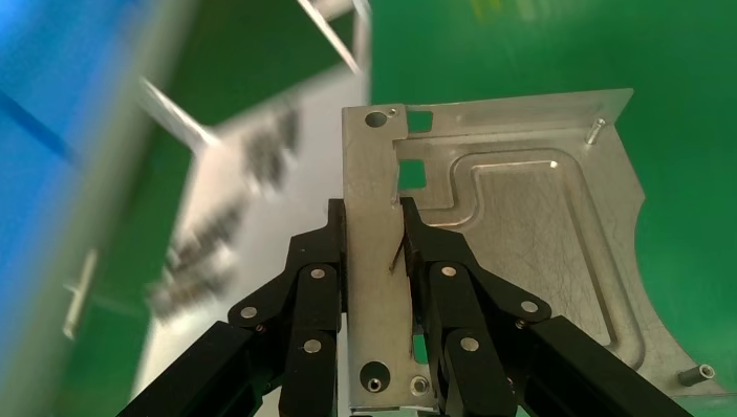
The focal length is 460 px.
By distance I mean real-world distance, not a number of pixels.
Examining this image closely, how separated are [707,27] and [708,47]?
21 mm

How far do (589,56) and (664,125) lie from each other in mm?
96

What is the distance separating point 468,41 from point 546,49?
0.087 meters

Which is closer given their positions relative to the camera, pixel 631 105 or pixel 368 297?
pixel 368 297

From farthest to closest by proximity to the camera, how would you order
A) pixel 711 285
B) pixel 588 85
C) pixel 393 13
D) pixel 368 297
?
pixel 393 13
pixel 588 85
pixel 711 285
pixel 368 297

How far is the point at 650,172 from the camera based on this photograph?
1.144 feet

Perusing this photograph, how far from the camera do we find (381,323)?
14.3 cm

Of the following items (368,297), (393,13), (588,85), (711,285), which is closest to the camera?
(368,297)

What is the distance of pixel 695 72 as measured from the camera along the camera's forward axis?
366mm

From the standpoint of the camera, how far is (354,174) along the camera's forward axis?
6.77 inches

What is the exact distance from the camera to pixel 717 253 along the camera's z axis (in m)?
0.309

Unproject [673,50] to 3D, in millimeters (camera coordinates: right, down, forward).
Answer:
(247, -128, 382)

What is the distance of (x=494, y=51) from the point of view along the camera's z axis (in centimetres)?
46.9

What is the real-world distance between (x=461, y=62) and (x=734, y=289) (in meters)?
0.307

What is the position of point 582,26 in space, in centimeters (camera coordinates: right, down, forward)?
(19.9, -17.0, 43.4)

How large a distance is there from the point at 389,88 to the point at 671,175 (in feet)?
0.939

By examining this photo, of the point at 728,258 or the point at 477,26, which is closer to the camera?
the point at 728,258

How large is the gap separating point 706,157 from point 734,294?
10.0cm

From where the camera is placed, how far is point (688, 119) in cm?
35.2

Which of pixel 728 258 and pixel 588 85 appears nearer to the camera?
pixel 728 258

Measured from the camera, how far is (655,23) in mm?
400

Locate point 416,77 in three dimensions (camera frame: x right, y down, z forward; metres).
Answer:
(0.052, -0.145, 0.505)

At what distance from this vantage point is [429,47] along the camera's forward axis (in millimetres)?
517
